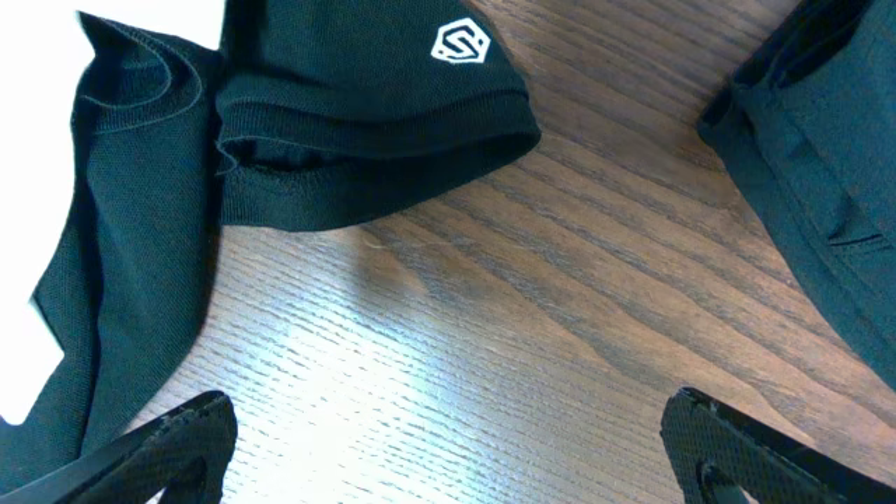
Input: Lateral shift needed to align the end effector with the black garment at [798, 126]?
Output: Roughly 10.7cm to the right.
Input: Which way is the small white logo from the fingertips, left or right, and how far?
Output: About 0.4cm to the right, I think.
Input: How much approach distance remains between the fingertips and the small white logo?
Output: 9.2cm.
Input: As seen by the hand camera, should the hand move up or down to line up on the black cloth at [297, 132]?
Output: Up, in the image.
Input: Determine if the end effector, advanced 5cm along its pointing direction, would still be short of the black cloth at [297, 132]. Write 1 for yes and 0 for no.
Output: 1
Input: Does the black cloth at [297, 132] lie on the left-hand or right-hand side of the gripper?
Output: From what I can see, left.
